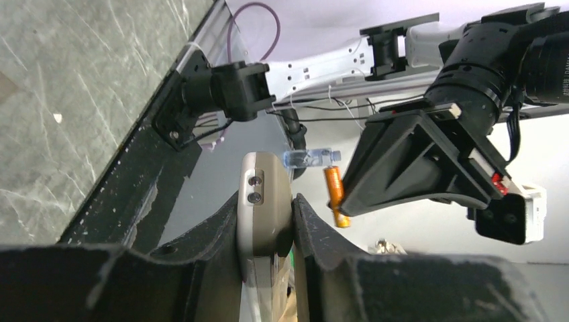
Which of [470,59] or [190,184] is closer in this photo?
[470,59]

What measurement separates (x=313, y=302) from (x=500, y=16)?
0.318 metres

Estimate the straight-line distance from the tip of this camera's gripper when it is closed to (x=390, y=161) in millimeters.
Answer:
99

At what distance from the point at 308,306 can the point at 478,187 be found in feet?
0.686

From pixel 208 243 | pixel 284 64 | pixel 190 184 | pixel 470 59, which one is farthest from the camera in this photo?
pixel 190 184

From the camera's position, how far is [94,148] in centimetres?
33.6

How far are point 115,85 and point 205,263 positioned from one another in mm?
383

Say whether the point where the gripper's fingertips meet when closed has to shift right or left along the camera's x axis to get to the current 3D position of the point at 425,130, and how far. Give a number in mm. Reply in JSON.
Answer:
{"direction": "right", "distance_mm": 102}

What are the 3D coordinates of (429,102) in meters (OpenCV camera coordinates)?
(0.100, -0.042, 0.199)

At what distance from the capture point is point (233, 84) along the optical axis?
16.61 inches

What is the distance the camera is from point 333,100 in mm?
779

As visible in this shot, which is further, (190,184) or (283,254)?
(190,184)

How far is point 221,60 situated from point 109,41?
0.272 m

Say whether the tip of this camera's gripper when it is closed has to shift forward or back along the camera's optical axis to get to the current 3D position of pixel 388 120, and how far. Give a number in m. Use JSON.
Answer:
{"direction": "forward", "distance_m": 0.069}

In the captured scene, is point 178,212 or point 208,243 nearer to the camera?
point 208,243

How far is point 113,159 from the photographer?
1.179 feet

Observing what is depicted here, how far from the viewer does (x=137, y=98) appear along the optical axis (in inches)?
15.80

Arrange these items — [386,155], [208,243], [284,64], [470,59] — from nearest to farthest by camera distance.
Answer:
[208,243], [386,155], [470,59], [284,64]

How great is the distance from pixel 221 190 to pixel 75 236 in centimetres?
29.0

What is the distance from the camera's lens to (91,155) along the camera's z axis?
33.2 centimetres

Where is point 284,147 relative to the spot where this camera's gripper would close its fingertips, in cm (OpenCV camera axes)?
(1.0, -6.9, 81.8)

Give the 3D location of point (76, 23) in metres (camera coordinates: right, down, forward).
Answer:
(-0.236, -0.159, 0.326)

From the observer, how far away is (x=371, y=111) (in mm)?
800

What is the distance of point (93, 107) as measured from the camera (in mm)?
338

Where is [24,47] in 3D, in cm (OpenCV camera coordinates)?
(-25.0, -11.2, 27.7)

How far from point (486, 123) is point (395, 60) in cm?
31.7

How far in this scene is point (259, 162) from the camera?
119mm
